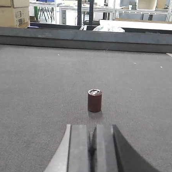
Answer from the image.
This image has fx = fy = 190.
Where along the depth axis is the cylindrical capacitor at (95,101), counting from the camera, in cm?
Roughly 39.9 centimeters from the viewpoint.
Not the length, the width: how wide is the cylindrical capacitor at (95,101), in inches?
It measures about 1.1 inches.
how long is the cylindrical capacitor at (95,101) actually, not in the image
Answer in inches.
I'd guess 1.9 inches.
